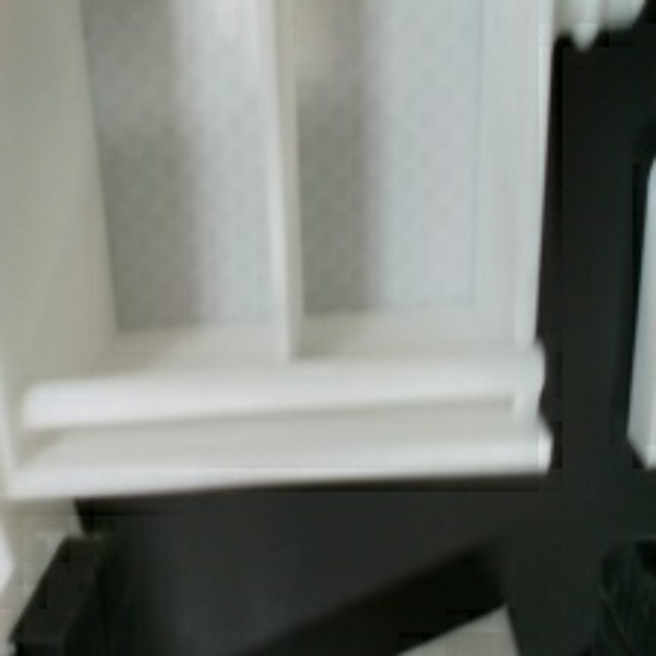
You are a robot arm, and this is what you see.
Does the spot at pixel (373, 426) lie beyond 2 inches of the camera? Yes.
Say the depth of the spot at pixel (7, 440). Estimated at 10.8 centimetres.
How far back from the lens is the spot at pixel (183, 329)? The depth is 16.1 centimetres.
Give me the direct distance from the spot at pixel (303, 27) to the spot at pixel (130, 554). I get 12.9 centimetres.
